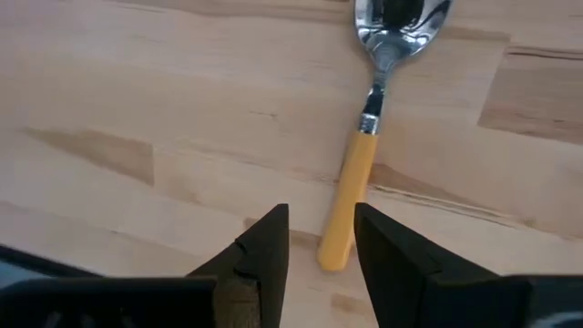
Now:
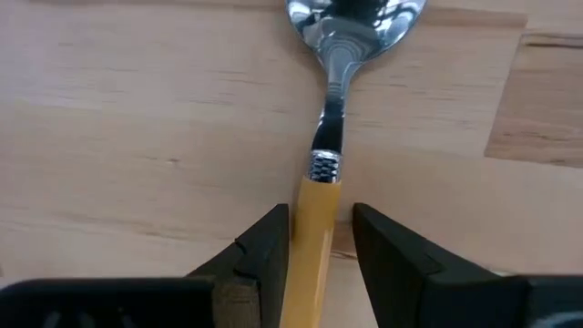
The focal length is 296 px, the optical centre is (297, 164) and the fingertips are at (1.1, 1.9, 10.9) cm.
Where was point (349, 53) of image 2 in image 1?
[391, 54]
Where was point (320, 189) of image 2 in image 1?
[364, 138]
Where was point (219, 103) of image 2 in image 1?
[303, 80]
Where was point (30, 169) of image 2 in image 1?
[181, 114]
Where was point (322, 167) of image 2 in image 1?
[367, 124]
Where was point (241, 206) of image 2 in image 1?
[314, 148]
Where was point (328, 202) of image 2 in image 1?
[369, 148]
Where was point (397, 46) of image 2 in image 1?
[422, 51]
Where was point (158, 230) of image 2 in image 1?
[254, 160]
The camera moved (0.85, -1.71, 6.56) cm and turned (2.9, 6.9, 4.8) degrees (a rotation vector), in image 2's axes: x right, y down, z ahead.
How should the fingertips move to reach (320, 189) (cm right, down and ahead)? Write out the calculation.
In image 1: (364, 138)
Lens distortion: small
With the camera's turn undone = (364, 138) rotated by (-2.9, -6.9, -4.8) degrees = (325, 149)
Parallax in y = 149 - 189 = -40 px
Pixels from centre = 149 - 164 = -15 px
Depth = (focal length * move down - pixels from centre * move ahead) / parallax = (296 * (-1.71) - (-15) * 6.56) / (-40) = (-506.16 - (-98.4)) / (-40) = -407.76 / (-40) = 10.2 cm
Right of the camera = (x - centre x) * depth / focal length = (320 - 297) * 10.2 / 296 = 0.8 cm
Down from the camera = (y - centre y) * depth / focal length = (189 - 164) * 10.2 / 296 = 0.9 cm
Offset = (right, down, depth) - fingertips = (0.8, 0.9, 10.2) - (1.1, 1.9, 10.9) = (-0.3, -1.0, -0.7) cm
Between the fingers? maybe
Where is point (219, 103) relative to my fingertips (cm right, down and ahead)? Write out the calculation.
In image 1: (303, 80)
Lens distortion: small
With the camera's turn undone = (303, 80) rotated by (-2.9, -6.9, -4.8) degrees = (261, 97)
Parallax in x = 261 - 219 = 42 px
Pixels from centre = 261 - 297 = -36 px
Depth = (focal length * move right - pixels from centre * move ahead) / parallax = (296 * 0.85 - (-36) * 6.56) / 42 = (251.6 - (-236.16)) / 42 = 487.76 / 42 = 11.6 cm
Right of the camera = (x - centre x) * depth / focal length = (219 - 297) * 11.6 / 296 = -3.1 cm
Down from the camera = (y - centre y) * depth / focal length = (103 - 164) * 11.6 / 296 = -2.4 cm
Offset = (right, down, depth) - fingertips = (-3.1, -2.4, 11.6) - (1.1, 1.9, 10.9) = (-4.2, -4.3, 0.7) cm
Between the fingers? no
